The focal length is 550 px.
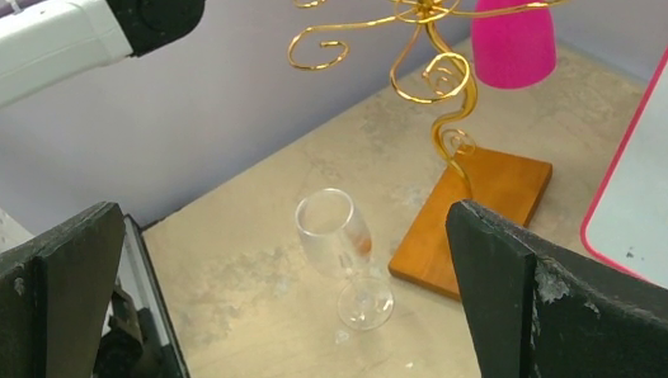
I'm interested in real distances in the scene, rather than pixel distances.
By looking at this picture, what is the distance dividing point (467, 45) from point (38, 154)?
2.298 feet

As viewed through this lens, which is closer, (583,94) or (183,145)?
(583,94)

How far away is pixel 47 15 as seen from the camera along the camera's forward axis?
0.349 meters

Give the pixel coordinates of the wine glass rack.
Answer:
[424, 0]

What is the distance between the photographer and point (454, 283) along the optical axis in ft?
2.072

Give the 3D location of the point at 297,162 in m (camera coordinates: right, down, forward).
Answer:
(-0.057, -0.041, 0.856)

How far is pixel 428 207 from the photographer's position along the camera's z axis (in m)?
0.706

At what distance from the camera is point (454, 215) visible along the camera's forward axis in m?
0.149

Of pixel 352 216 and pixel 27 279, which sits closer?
pixel 27 279

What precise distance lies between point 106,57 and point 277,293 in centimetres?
41.2

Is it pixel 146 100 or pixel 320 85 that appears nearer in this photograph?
pixel 146 100

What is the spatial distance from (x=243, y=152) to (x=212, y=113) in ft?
0.318

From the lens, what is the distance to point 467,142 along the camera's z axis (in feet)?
2.572

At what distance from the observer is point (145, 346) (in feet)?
2.060

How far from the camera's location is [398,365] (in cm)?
60.9

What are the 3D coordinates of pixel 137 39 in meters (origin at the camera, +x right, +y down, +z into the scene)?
(-0.140, -0.106, 0.377)

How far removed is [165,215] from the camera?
2.962 feet

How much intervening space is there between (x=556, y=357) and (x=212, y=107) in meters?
0.782
